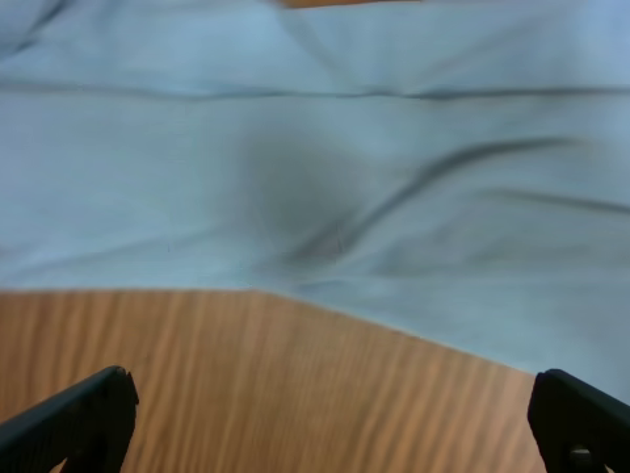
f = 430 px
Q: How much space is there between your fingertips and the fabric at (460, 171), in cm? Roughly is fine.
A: 12
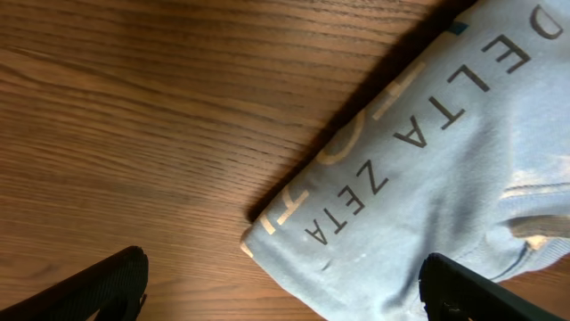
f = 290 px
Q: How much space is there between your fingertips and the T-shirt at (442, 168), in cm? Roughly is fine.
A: 9
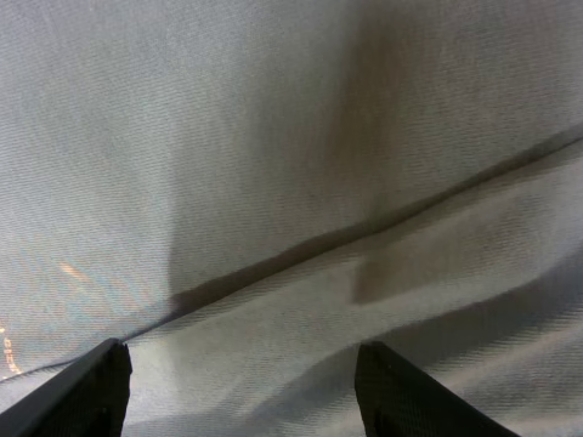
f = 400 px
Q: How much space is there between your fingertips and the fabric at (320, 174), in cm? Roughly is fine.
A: 5
